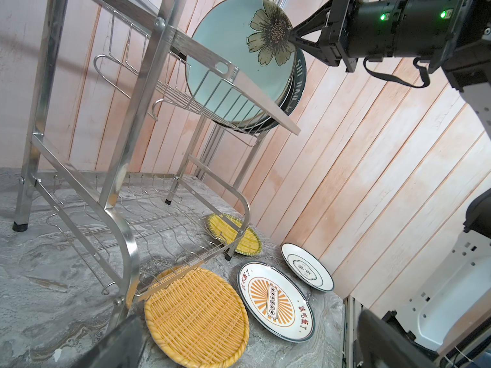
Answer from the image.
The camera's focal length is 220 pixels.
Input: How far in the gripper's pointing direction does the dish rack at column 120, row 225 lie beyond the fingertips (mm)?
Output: 134 mm
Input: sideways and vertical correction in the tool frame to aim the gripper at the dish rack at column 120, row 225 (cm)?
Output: Left by 13.3 cm, then down by 3.7 cm
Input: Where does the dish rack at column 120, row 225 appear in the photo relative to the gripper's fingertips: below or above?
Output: Above
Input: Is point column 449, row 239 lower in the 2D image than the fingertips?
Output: No
